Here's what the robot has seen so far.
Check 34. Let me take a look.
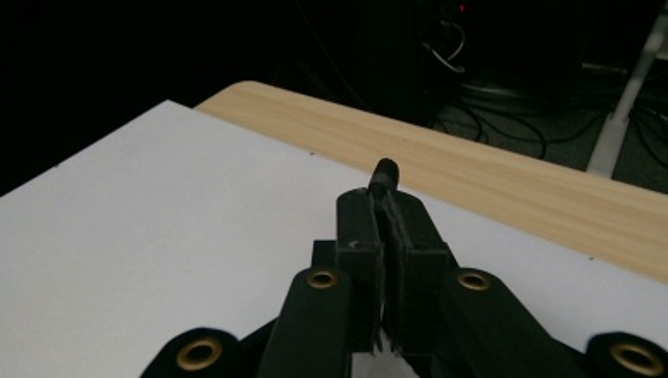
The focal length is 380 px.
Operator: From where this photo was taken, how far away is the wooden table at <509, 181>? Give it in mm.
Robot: 282 millimetres
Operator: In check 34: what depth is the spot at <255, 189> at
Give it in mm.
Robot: 278 millimetres
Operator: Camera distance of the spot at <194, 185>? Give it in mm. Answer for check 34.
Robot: 291 millimetres
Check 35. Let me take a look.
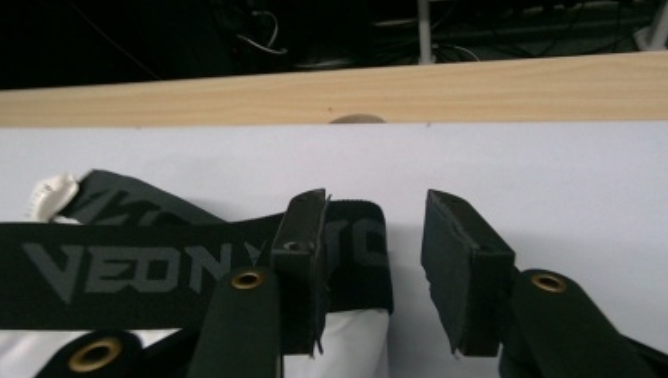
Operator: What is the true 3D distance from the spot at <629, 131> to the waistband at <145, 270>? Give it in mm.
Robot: 203 millimetres
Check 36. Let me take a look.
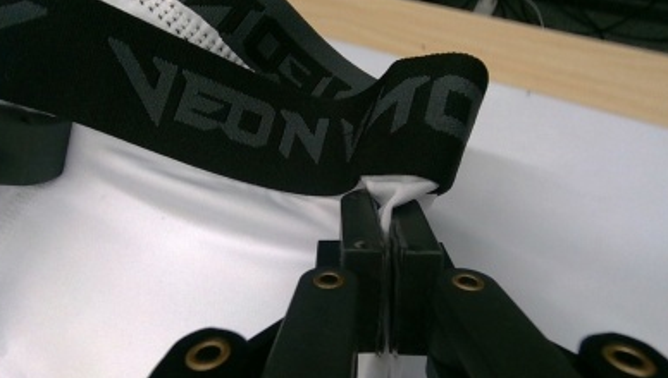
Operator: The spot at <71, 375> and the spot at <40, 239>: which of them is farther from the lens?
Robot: the spot at <40, 239>
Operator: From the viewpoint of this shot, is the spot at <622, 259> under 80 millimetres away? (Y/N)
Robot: N
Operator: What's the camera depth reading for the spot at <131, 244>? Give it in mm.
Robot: 147 millimetres
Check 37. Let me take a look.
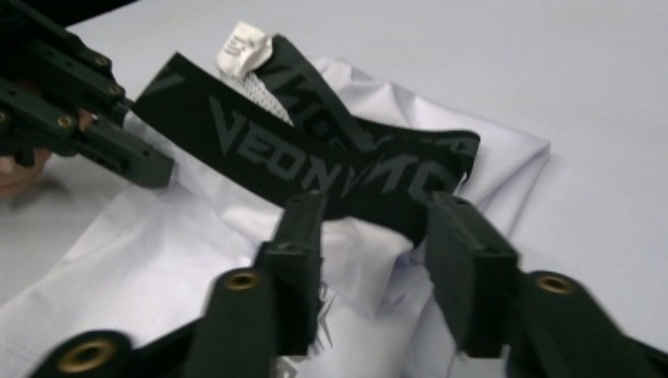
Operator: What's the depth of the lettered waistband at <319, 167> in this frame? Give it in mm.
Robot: 173 millimetres
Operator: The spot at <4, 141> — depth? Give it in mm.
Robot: 162 millimetres
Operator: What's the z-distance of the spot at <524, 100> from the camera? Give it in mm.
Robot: 230 millimetres
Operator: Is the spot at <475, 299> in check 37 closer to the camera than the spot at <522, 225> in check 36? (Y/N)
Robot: Y
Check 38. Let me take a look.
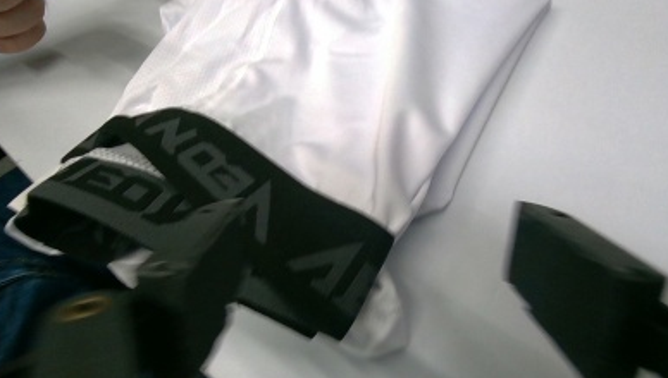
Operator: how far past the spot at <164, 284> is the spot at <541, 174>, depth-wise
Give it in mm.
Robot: 82 millimetres
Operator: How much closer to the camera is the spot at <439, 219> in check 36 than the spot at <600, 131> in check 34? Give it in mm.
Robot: 1124 millimetres
